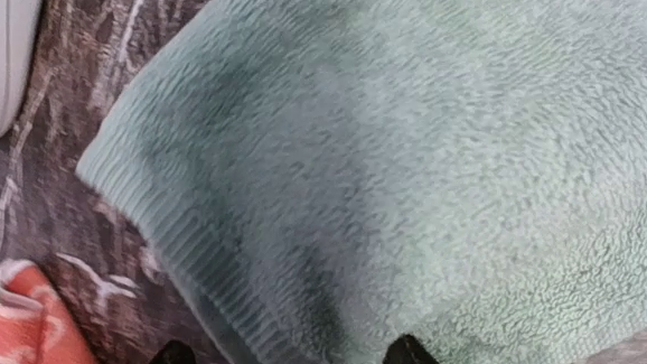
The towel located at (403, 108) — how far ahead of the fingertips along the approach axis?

3.0 cm.

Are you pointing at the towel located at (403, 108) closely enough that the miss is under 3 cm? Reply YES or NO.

NO.

